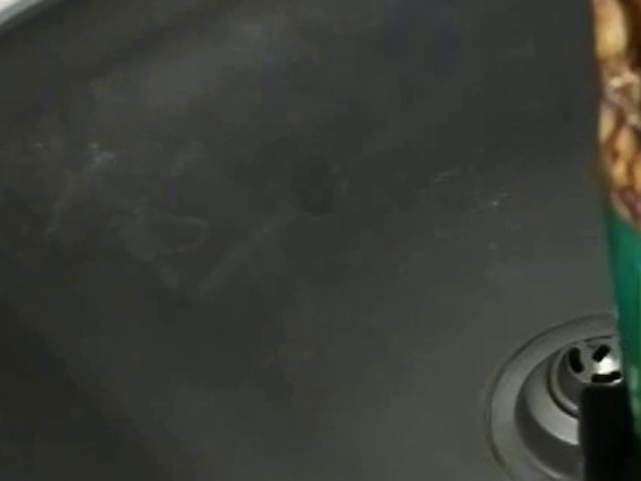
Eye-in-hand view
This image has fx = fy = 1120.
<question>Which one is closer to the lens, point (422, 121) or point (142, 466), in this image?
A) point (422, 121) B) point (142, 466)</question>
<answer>A</answer>
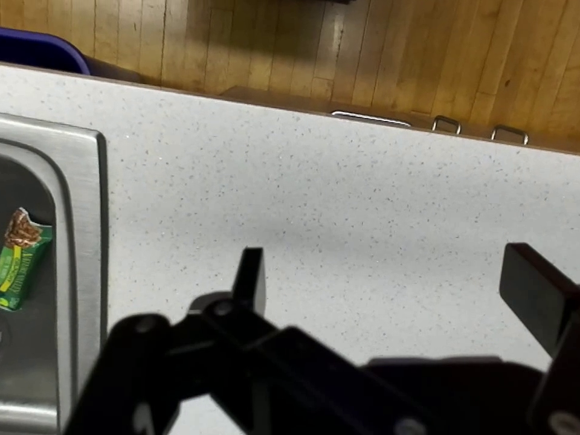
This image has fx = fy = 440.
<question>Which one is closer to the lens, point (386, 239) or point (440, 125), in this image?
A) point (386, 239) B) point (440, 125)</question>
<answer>A</answer>
